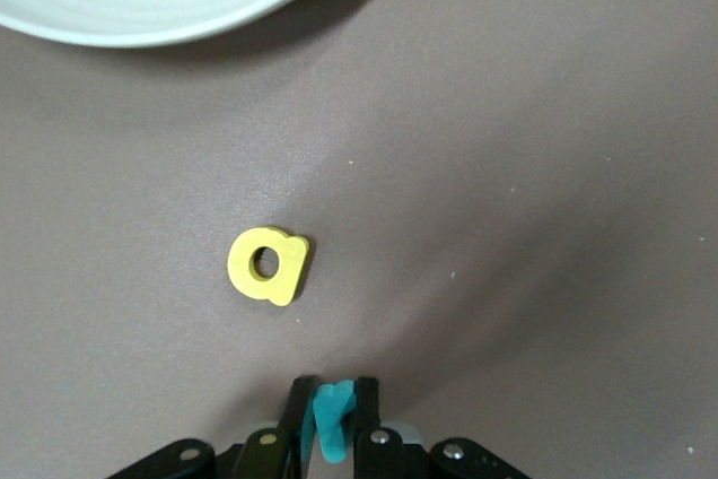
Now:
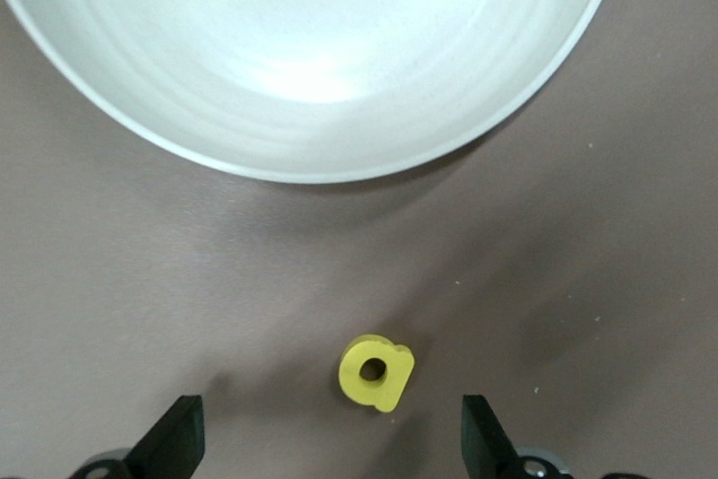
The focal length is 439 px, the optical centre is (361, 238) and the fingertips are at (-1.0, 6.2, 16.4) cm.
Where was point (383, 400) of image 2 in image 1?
[277, 292]
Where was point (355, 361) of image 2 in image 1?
[243, 252]
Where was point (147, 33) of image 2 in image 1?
out of view
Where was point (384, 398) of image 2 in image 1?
[278, 290]
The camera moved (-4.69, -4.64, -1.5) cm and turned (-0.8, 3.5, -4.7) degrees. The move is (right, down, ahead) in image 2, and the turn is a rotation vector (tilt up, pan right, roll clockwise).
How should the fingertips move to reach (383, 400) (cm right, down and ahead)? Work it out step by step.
Match in image 1: (277, 292)
Lens distortion: small
Corrected for the turn = (277, 292) rotated by (0.8, -3.5, 4.7) degrees = (245, 278)
Disparity in x = 245 − 383 = -138 px
Pixels from centre = 245 − 361 = -116 px
Depth = (focal length × move right − pixels from centre × move ahead) ÷ disparity = (439 × (-4.69) − (-116) × (-1.5)) ÷ (-138) = (-2058.91 − 174) ÷ (-138) = -2232.91 ÷ (-138) = 16.2 cm
Right of the camera = (x − centre x) × depth ÷ focal length = (383 − 361) × 16.2 ÷ 439 = 0.8 cm
Down from the camera = (y − centre y) × depth ÷ focal length = (400 − 238) × 16.2 ÷ 439 = 6.0 cm
Offset = (right, down, depth) − fingertips = (0.8, 6.0, 16.2) − (-1.0, 6.2, 16.4) = (1.8, -0.2, -0.2) cm
Would closing now pinch that exact spot? yes
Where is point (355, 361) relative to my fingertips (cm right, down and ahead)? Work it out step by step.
Match in image 1: (243, 252)
Lens distortion: small
Corrected for the turn = (243, 252) rotated by (0.8, -3.5, 4.7) degrees = (213, 235)
Disparity in x = 213 − 355 = -142 px
Pixels from centre = 213 − 361 = -148 px
Depth = (focal length × move right − pixels from centre × move ahead) ÷ disparity = (439 × (-4.69) − (-148) × (-1.5)) ÷ (-142) = (-2058.91 − 222) ÷ (-142) = -2280.91 ÷ (-142) = 16.1 cm
Right of the camera = (x − centre x) × depth ÷ focal length = (355 − 361) × 16.1 ÷ 439 = -0.2 cm
Down from the camera = (y − centre y) × depth ÷ focal length = (361 − 238) × 16.1 ÷ 439 = 4.5 cm
Offset = (right, down, depth) − fingertips = (-0.2, 4.5, 16.1) − (-1.0, 6.2, 16.4) = (0.8, -1.7, -0.3) cm
Would closing now pinch that exact spot? maybe
